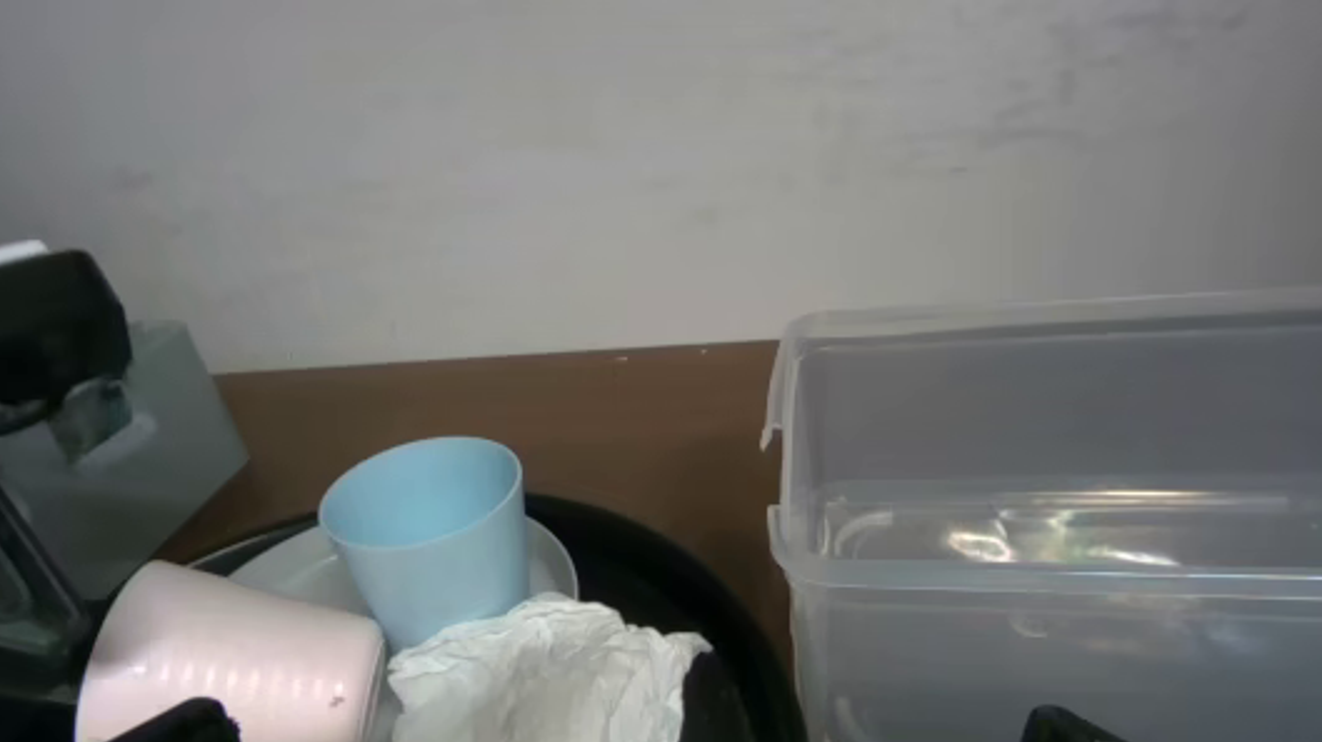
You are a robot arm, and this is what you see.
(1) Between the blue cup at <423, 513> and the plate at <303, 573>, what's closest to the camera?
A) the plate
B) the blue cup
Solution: B
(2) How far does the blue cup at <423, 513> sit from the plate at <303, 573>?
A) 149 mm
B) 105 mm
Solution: B
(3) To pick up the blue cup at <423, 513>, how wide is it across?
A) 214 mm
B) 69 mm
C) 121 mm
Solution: B
